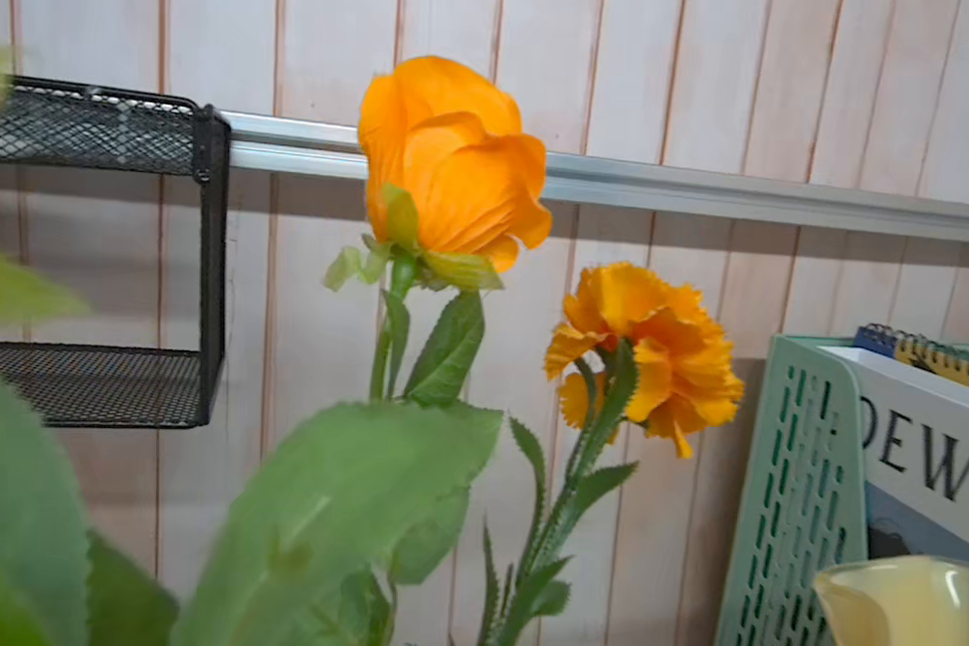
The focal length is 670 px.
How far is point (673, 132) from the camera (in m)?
0.503
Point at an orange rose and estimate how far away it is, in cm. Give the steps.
Position in the image: (446, 144)
Edge pixels: (442, 58), (468, 285)
Span in the image = sqrt((468 - 442)^2 + (285 - 58)^2) = 228 px
True span: about 7.0 cm
Depth = focal length * true span / span in the image = 670 * 7.0 / 228 = 20.6 cm
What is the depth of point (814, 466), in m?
0.462
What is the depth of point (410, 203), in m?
0.200
